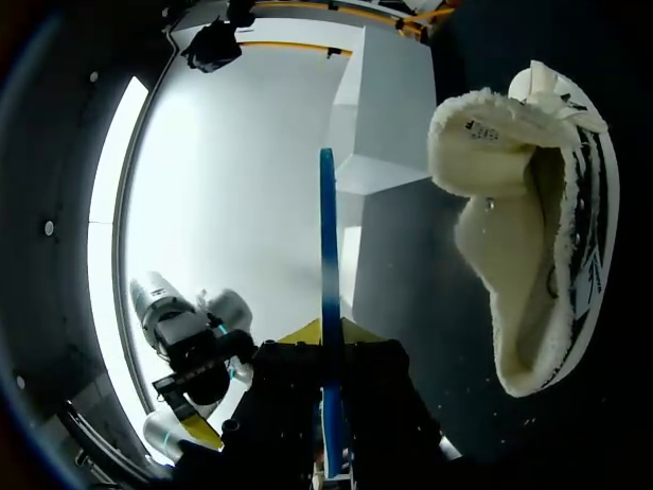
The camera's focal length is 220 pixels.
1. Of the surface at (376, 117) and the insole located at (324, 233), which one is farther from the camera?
The surface at (376, 117)
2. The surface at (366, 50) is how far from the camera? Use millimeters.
267 mm
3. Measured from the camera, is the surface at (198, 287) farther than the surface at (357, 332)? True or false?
True
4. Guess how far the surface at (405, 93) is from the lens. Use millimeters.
288 mm
